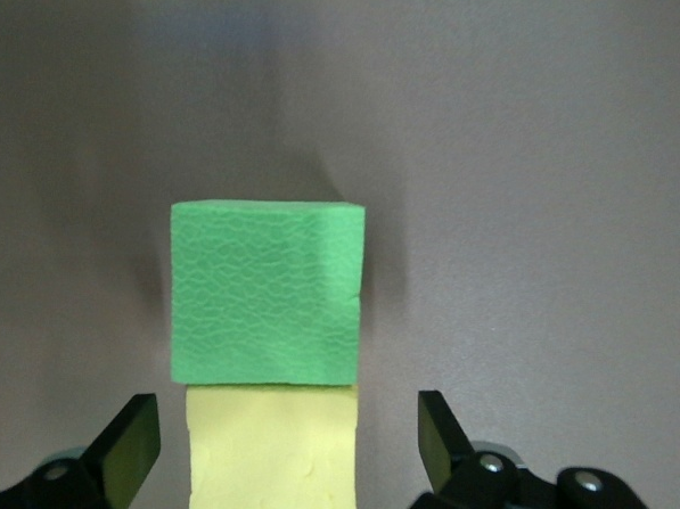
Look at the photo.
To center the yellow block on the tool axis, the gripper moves 0.4 centimeters to the left and 0.8 centimeters down.
